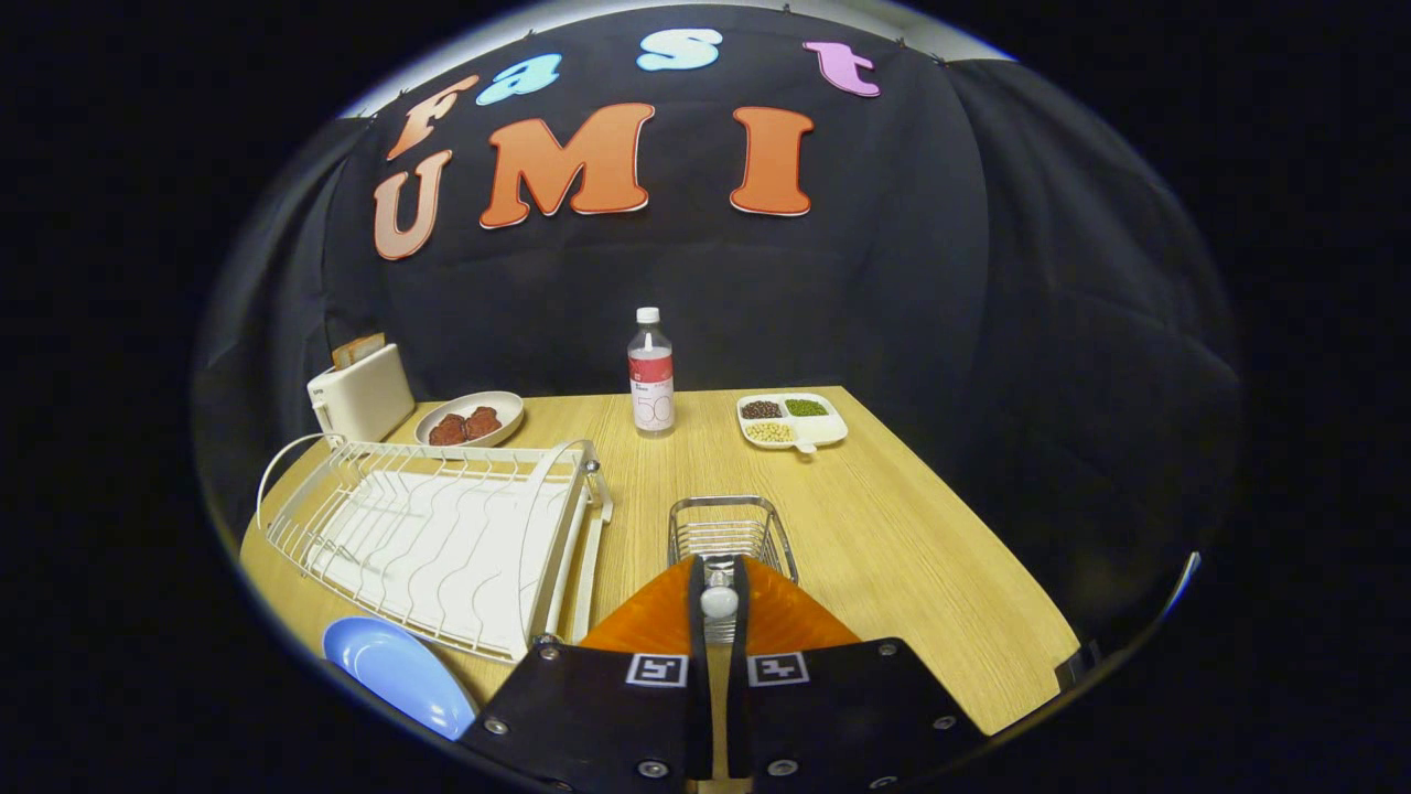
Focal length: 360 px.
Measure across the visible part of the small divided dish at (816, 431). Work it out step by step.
Actual span: about 15.0 cm
Edges: (739, 422), (844, 422)
Span in the image = 844 - 739 = 105 px
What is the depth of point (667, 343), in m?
0.439
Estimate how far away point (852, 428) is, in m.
0.510
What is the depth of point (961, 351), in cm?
64.6
